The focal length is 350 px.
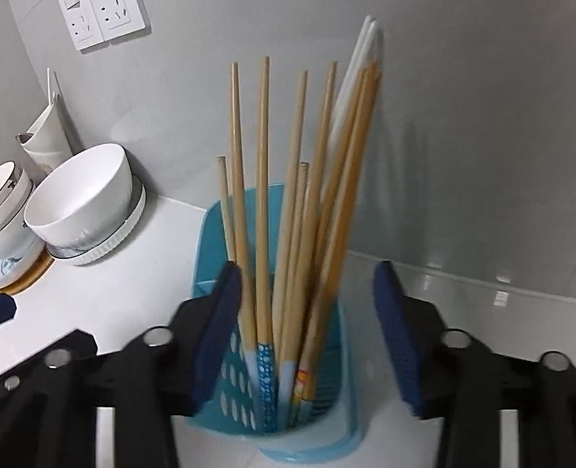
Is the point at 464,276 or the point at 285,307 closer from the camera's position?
the point at 285,307

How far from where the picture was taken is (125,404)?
0.06 m

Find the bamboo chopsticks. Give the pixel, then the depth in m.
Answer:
[297,202], 0.180 m

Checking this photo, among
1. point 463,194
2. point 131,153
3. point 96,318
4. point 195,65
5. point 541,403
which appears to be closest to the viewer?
point 541,403

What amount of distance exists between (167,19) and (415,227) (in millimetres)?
281

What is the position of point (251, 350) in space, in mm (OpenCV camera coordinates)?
(-22, 68, 196)

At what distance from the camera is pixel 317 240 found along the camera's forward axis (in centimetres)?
17.9

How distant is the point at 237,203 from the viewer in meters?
0.18

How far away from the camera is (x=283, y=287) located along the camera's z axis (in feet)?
0.61

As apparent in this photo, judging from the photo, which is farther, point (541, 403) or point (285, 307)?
point (285, 307)

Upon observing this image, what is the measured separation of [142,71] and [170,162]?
0.408ft

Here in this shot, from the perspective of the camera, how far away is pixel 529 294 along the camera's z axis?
0.26 meters

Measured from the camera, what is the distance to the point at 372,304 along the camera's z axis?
30.8cm

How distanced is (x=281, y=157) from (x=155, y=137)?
7.29 inches

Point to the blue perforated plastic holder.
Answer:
(240, 372)

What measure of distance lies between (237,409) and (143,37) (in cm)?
32.7

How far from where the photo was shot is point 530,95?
0.504 feet

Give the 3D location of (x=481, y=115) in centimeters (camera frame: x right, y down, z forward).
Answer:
(11.8, -6.9, 18.1)

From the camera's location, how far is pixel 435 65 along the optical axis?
0.17m
